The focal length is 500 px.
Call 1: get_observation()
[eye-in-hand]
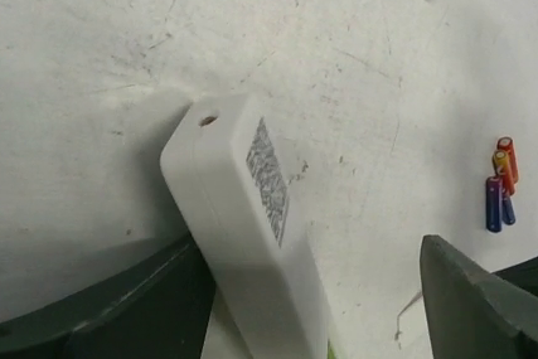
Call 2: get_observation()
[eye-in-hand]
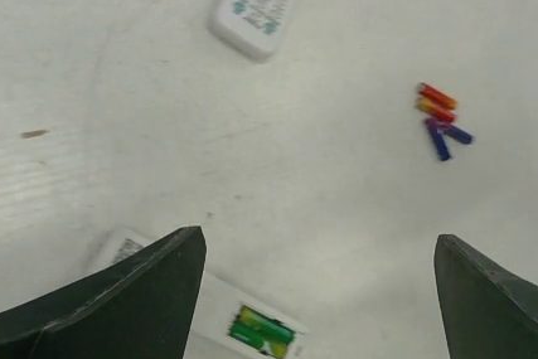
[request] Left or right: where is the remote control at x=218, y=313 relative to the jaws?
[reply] left
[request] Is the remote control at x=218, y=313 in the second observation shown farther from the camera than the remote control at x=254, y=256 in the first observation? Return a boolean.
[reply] true
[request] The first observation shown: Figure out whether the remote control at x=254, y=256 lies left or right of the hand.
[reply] left
